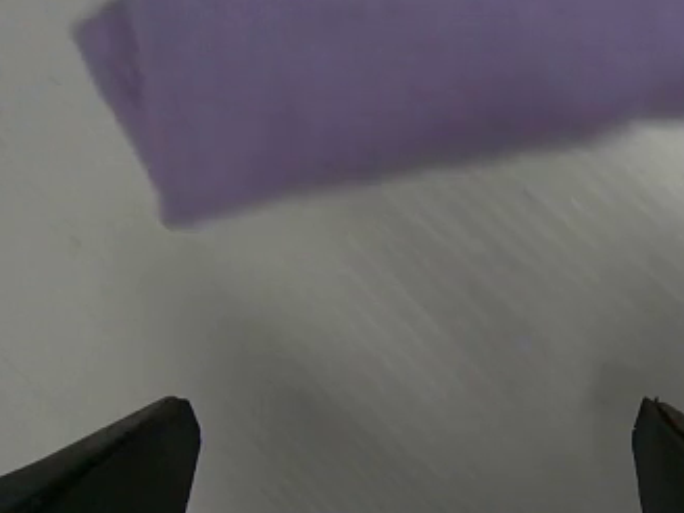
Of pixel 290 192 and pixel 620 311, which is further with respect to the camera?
pixel 290 192

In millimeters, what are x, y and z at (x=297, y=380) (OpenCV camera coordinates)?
(-11, 31, 207)

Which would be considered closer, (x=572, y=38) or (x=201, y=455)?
(x=572, y=38)

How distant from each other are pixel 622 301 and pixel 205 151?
0.107 m

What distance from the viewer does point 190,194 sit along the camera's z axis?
0.213m

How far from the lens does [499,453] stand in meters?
0.188

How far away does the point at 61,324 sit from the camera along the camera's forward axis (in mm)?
235

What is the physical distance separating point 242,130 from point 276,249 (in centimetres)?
2.9

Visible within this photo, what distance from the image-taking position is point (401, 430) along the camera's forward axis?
7.76 inches

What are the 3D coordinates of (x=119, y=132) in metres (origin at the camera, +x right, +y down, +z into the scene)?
(-0.055, -0.031, 0.219)

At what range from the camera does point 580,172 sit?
0.172 meters

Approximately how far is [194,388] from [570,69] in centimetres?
12.4

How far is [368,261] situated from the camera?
0.196m

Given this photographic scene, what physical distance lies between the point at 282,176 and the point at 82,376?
84 mm

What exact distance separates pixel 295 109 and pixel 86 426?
109 mm

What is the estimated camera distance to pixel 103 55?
0.716 feet

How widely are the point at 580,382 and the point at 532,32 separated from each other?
0.252 ft

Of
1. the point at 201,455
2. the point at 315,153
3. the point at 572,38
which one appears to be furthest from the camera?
the point at 201,455

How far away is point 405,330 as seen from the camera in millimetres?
194

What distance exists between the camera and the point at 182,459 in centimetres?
14.5

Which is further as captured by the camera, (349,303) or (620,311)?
(349,303)

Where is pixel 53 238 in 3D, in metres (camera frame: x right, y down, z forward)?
(-0.077, -0.004, 0.232)

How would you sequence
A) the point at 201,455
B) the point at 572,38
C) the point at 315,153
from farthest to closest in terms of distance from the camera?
the point at 201,455 > the point at 315,153 > the point at 572,38
